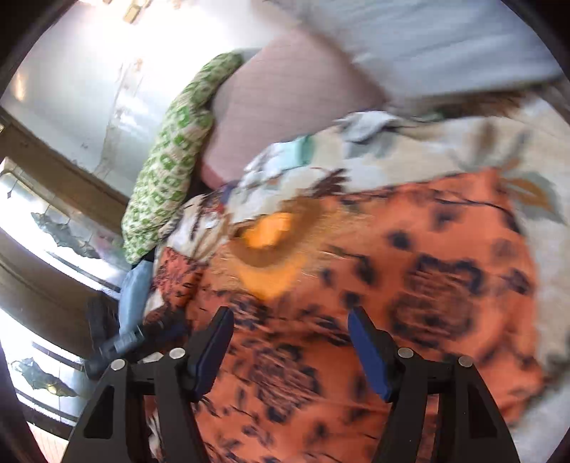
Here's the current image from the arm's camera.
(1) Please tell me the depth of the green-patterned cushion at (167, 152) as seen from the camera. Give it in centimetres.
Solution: 39.4
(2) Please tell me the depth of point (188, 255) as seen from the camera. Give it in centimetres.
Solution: 48.3
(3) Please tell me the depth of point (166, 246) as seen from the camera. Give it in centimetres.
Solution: 61.5
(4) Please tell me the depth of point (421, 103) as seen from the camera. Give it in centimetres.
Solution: 14.8
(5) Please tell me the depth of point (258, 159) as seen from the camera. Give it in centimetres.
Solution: 39.0
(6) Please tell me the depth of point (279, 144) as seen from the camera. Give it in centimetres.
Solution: 35.3
